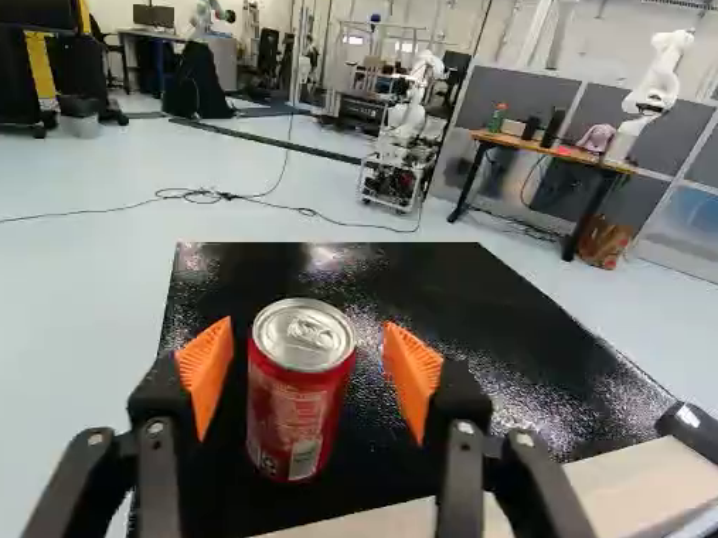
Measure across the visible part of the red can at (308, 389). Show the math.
Real size ≈ 6.1 cm
Edges: (248, 388), (344, 391)
Size in pixels = √((344 − 248)² + (391 − 388)²) = 96 px
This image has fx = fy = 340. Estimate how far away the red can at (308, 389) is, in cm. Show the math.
Depth = focal length × real size / size in pixels = 340 × 6.1 / 96 = 21.6 cm
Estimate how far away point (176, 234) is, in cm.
204.5
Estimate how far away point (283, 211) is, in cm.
259.0
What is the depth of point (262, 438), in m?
0.224
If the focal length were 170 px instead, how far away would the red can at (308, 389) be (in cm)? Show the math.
Depth = focal length × real size / size in pixels = 170 × 6.1 / 96 = 10.8 cm
